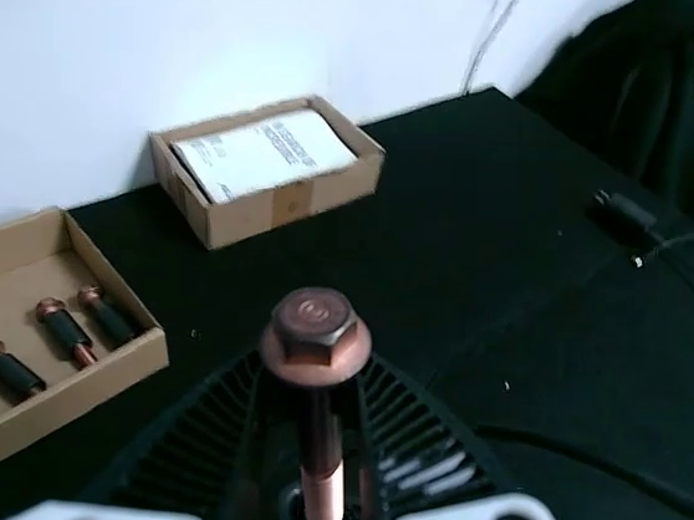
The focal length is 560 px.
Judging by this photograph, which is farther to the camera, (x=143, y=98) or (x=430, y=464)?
(x=143, y=98)

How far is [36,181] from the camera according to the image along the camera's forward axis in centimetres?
44.7

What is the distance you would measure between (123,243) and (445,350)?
266 mm

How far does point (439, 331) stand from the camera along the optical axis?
17.47 inches

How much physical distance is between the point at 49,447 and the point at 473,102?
21.90 inches

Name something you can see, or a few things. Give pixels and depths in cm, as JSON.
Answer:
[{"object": "copper bolt", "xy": [317, 335], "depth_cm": 10.6}]

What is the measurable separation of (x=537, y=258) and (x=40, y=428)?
1.357 ft

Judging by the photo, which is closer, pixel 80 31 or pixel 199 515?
pixel 199 515

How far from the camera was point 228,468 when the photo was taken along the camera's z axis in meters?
0.091

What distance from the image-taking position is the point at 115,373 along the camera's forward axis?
0.351 m

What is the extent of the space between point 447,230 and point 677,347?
0.216 metres

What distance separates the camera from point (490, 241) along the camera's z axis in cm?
52.3

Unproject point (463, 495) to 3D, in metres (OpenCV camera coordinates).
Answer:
(0.017, 0.035, 0.085)

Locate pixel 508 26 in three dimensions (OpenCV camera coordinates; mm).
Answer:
(192, -278, 677)

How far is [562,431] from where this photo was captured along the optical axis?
1.326ft

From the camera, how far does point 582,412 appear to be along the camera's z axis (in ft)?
1.373

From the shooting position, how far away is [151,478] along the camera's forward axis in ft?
0.286

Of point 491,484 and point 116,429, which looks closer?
point 491,484
